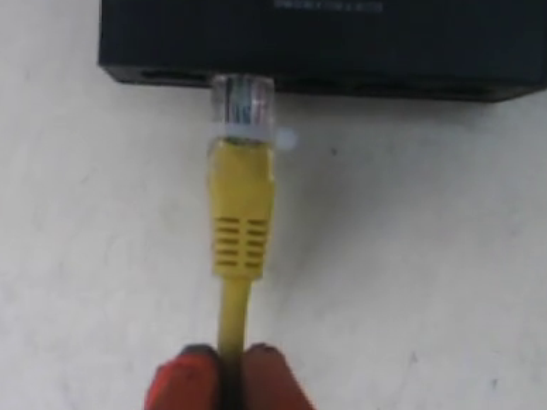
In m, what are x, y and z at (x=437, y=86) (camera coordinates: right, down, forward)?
(0.030, -0.022, 0.132)

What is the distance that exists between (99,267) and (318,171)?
5.1cm

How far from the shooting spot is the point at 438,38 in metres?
0.12

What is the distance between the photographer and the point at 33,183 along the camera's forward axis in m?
0.14

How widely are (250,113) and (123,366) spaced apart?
0.06 m

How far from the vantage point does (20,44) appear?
14.4cm

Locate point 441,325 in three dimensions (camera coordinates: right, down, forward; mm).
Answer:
(36, 26, 153)

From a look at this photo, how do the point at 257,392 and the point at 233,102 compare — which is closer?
the point at 257,392

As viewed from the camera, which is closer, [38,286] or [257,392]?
[257,392]

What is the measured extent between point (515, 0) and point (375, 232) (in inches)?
2.08

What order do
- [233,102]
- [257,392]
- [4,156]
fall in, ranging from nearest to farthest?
[257,392], [233,102], [4,156]

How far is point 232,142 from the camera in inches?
4.66

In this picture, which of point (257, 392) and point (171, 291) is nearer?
point (257, 392)

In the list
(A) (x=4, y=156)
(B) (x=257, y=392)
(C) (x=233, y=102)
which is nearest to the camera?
(B) (x=257, y=392)

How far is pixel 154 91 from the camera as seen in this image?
14.6 centimetres

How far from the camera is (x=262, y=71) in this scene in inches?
4.81

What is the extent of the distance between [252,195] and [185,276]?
39mm

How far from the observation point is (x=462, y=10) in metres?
0.12

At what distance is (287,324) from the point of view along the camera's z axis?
0.15 meters

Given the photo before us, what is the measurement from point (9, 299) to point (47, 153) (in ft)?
0.11

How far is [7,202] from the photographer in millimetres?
145

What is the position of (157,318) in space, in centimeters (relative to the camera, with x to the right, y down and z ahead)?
(-2.5, 2.5, 14.8)

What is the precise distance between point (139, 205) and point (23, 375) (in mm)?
44
